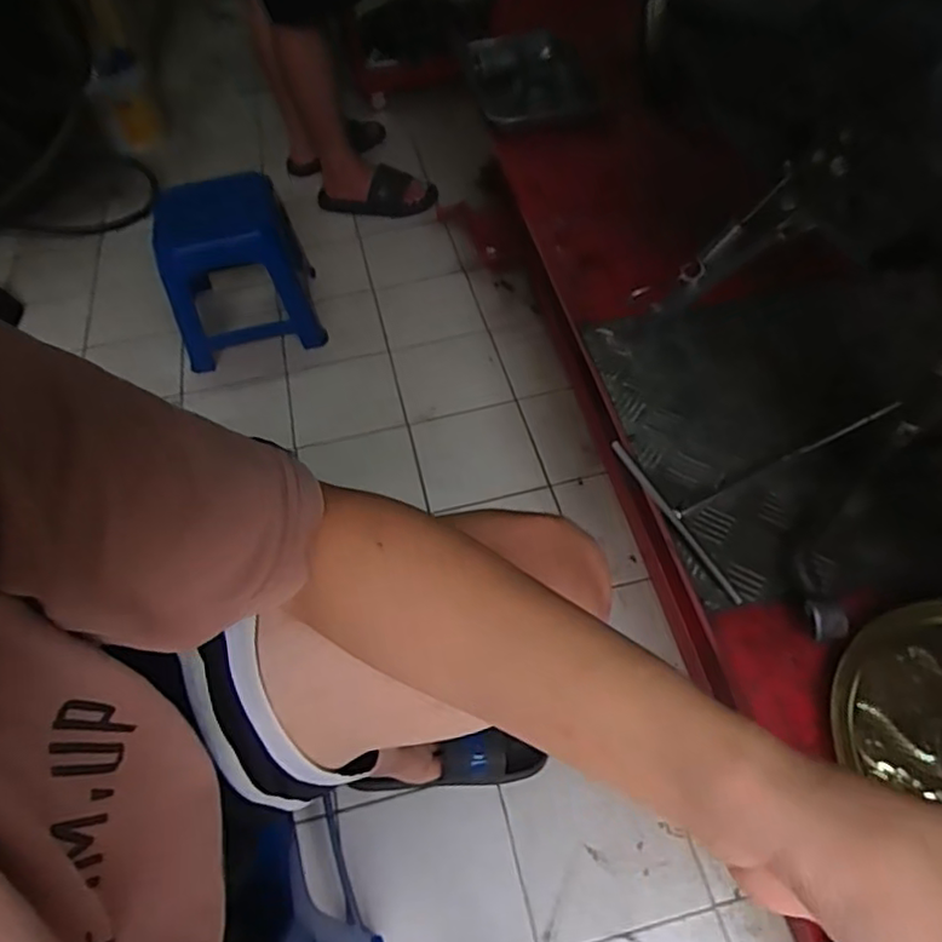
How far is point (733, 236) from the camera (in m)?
0.571
